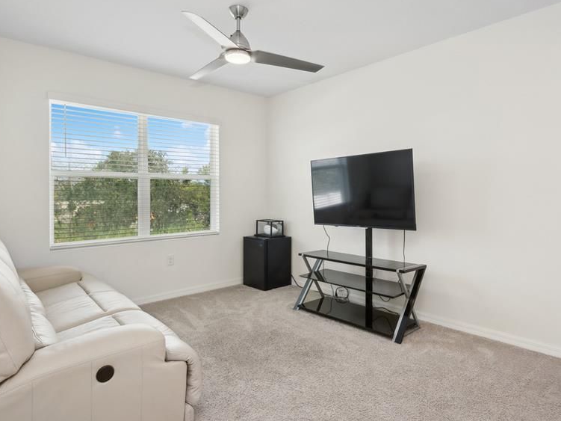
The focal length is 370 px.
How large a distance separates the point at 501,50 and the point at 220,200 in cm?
327

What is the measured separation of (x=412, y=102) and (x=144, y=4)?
2292 mm

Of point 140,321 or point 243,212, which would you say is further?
point 243,212

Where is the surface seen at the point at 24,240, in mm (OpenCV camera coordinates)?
(-2192, 259, 3386)

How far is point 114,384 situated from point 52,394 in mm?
217

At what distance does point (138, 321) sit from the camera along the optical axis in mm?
2195

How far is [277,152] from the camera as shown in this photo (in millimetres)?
4894

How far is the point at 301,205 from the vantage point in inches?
180

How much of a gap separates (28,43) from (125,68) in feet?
2.59

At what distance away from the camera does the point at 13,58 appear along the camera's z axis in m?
3.31

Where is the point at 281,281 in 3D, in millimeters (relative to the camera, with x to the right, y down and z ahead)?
(21, 881, 4590)

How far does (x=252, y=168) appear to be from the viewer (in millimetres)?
4927

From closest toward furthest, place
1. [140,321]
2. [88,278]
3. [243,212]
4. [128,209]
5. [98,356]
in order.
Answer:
[98,356] < [140,321] < [88,278] < [128,209] < [243,212]

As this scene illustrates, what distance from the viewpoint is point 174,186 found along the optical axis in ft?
14.1

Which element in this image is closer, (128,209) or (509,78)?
(509,78)

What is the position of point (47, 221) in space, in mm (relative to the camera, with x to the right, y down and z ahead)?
(-2068, 102, 3497)

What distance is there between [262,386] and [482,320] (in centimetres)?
188

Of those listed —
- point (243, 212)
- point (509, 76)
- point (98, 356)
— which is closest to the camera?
point (98, 356)

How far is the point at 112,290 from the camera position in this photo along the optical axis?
2953mm

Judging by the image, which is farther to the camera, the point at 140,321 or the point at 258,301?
the point at 258,301

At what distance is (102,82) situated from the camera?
3752mm

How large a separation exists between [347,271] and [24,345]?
10.0 ft

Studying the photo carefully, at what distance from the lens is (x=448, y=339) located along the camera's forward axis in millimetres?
2842
